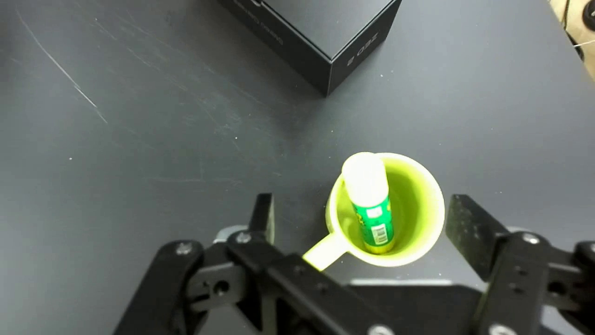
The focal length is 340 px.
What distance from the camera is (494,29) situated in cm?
38.8

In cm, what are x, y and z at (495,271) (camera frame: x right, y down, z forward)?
(5.4, 2.8, 9.3)

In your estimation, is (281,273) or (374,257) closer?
(281,273)

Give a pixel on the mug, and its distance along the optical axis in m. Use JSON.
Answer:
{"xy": [429, 223], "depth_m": 0.258}

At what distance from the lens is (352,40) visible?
1.016ft

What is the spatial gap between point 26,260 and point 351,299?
0.403 meters

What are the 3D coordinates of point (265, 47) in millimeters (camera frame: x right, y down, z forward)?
(-39, -138, 386)

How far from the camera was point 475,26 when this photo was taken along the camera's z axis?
15.34 inches

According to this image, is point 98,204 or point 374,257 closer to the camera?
point 374,257

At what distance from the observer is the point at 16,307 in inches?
13.44

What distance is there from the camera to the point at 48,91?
385mm

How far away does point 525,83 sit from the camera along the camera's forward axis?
0.375 m

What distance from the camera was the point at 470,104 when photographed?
1.221ft

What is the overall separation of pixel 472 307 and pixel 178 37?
0.403 metres

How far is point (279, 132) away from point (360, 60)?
119 millimetres

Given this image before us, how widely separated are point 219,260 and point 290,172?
0.250m

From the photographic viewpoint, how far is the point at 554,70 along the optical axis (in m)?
0.377
